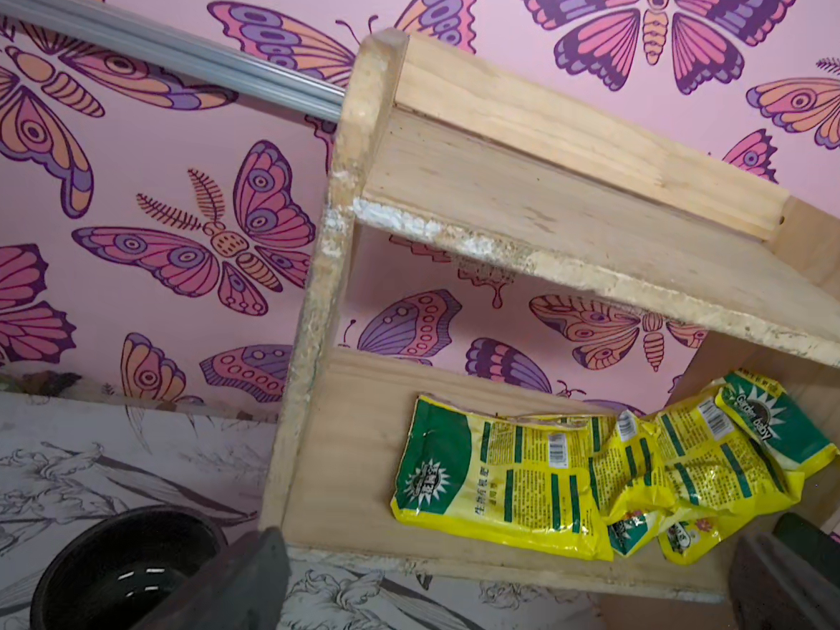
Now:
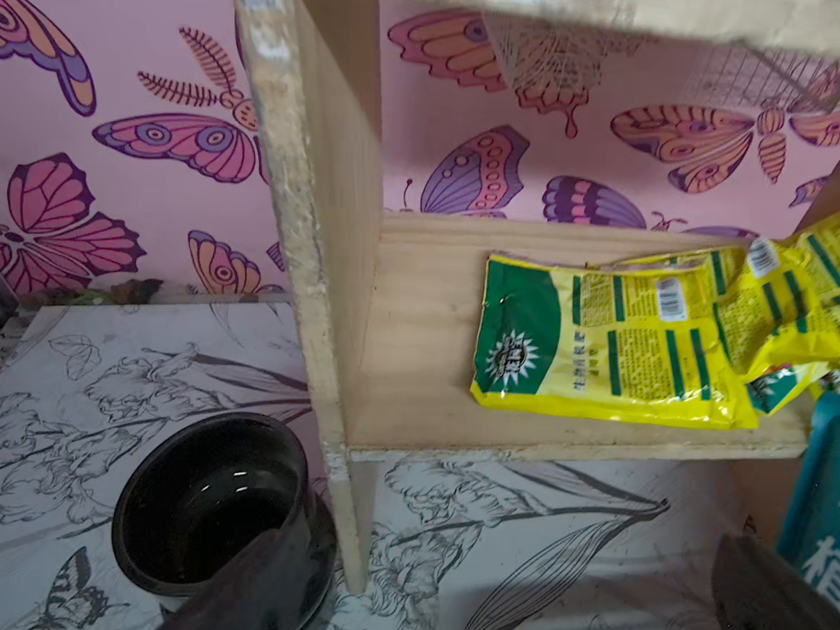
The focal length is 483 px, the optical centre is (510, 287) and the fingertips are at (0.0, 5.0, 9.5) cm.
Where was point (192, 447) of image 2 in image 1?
[123, 533]
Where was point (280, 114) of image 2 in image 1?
[322, 283]
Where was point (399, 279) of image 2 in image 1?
[339, 404]
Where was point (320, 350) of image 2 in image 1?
[289, 447]
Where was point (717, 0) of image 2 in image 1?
[578, 269]
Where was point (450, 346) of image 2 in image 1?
[377, 467]
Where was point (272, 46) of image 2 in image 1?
[332, 249]
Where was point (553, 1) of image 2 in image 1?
[492, 255]
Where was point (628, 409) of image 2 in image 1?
[516, 535]
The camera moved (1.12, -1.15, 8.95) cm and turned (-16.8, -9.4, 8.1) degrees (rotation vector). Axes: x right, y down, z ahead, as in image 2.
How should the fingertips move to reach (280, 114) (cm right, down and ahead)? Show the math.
In image 1: (322, 283)
Lens distortion: small
Corrected for the turn = (322, 283) rotated by (16.8, 9.4, -8.1) degrees = (395, 162)
Shift in x = 395 − 280 = 115 px
Pixels from centre = 395 − 510 = -115 px
Depth = (focal length × move right − pixels from centre × move ahead) / shift = (483 × 1.12 − (-115) × 8.95) / 115 = (540.96 − (-1029.25)) / 115 = 1570.21 / 115 = 13.7 cm
Right of the camera ≈ -6.5 cm
Down from the camera ≈ -4.6 cm
Offset = (right, down, depth) − fingertips = (-6.5, -4.6, 13.7) − (0.0, 5.0, 9.5) = (-6.5, -9.6, 4.2) cm
Between the fingers? no
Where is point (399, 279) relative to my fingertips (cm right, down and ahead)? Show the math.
In image 1: (339, 404)
Lens distortion: small
Corrected for the turn = (339, 404) rotated by (16.8, 9.4, -8.1) degrees = (435, 274)
Shift in x = 435 − 399 = 36 px
Pixels from centre = 435 − 510 = -75 px
Depth = (focal length × move right − pixels from centre × move ahead) / shift = (483 × 1.12 − (-75) × 8.95) / 36 = (540.96 − (-671.25)) / 36 = 1212.21 / 36 = 33.7 cm
Right of the camera = (x − centre x) × depth / focal length = (399 − 510) × 33.7 / 483 = -7.7 cm
Down from the camera = (y − centre y) × depth / focal length = (279 − 287) × 33.7 / 483 = -0.6 cm
Offset = (right, down, depth) − fingertips = (-7.7, -0.6, 33.7) − (0.0, 5.0, 9.5) = (-7.7, -5.6, 24.2) cm
Between the fingers? no
